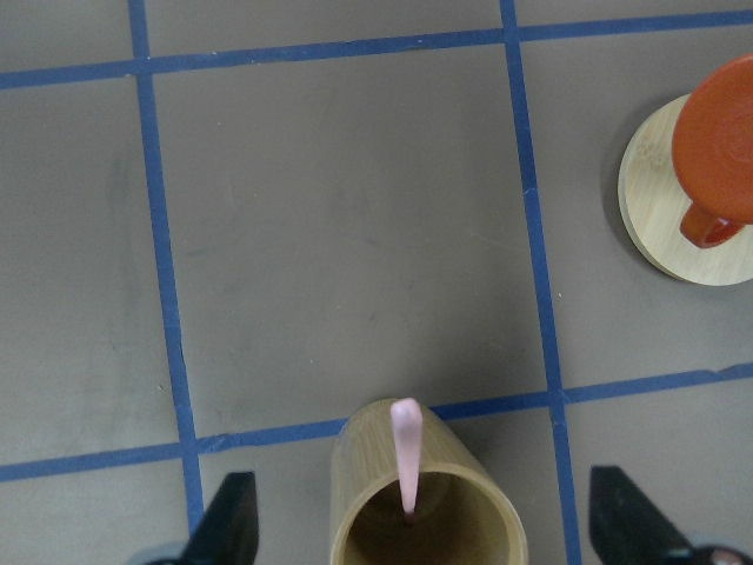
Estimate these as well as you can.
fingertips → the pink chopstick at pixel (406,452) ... 1 centimetre
